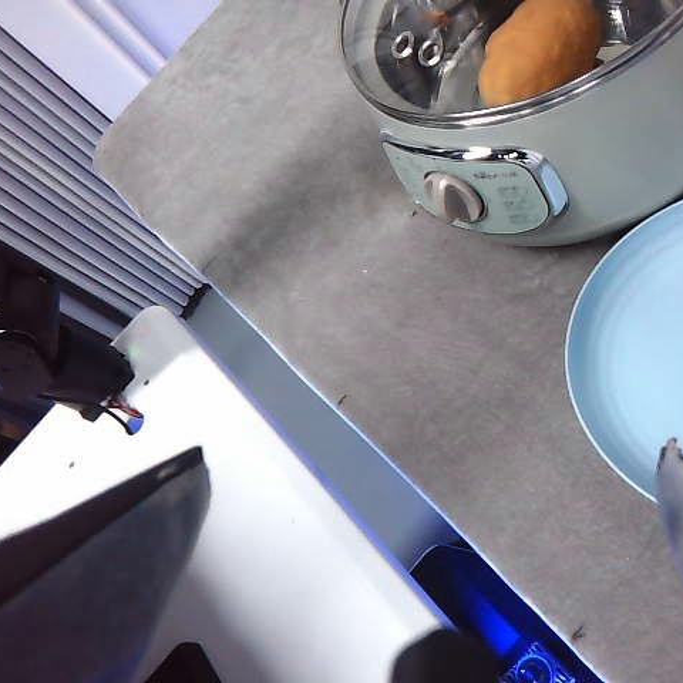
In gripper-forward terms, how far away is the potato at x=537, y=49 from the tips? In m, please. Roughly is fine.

0.30

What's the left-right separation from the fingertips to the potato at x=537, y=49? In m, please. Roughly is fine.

0.06 to the right

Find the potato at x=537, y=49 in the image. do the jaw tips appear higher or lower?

lower

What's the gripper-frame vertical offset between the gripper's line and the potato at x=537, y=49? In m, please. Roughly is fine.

0.09 up

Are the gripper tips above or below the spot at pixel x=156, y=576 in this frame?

above

